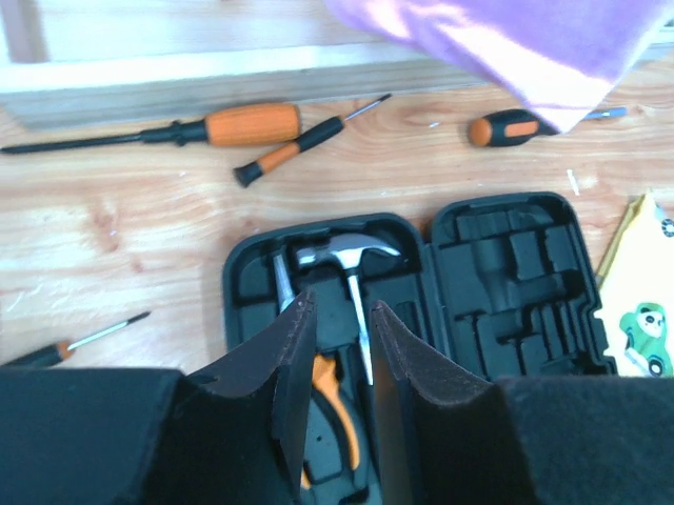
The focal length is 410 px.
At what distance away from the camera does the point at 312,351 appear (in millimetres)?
138

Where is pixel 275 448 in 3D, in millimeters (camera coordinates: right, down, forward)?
(-12, 33, 71)

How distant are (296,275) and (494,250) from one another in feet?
0.544

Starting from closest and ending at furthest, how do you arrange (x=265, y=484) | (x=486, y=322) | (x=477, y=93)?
(x=265, y=484), (x=486, y=322), (x=477, y=93)

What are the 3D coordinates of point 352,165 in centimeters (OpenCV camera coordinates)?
(0.7, -7.1, 32.3)

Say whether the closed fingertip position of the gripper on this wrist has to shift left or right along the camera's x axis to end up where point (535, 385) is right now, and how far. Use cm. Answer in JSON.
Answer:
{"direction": "right", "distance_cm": 1.6}

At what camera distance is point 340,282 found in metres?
0.281

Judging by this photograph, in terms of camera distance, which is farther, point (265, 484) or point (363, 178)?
point (363, 178)

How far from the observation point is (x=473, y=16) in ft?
0.442

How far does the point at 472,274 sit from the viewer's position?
328 mm

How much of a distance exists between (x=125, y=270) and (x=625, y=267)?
429 millimetres

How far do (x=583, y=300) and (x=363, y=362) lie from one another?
0.653 feet

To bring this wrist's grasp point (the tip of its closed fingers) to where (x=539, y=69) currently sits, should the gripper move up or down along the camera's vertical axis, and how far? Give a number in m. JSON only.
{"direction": "up", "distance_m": 0.083}

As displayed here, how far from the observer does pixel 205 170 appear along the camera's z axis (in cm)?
28.7

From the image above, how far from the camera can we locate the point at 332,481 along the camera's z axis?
267 mm

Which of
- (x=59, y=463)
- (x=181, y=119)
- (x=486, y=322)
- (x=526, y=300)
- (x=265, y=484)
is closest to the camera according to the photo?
(x=59, y=463)

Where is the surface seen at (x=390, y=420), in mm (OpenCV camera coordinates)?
(9, 32, 81)

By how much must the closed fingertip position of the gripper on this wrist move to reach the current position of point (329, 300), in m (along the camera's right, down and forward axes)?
(-0.009, 0.011, 0.127)

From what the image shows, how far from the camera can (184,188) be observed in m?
0.281

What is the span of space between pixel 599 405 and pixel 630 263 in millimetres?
441

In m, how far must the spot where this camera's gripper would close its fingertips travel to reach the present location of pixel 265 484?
0.082

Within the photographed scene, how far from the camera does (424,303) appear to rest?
0.959ft

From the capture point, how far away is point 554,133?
0.374 m

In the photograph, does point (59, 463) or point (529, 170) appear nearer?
point (59, 463)

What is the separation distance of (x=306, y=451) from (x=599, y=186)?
36.8 centimetres

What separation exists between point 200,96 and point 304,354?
0.215m

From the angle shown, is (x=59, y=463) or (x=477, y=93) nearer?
(x=59, y=463)
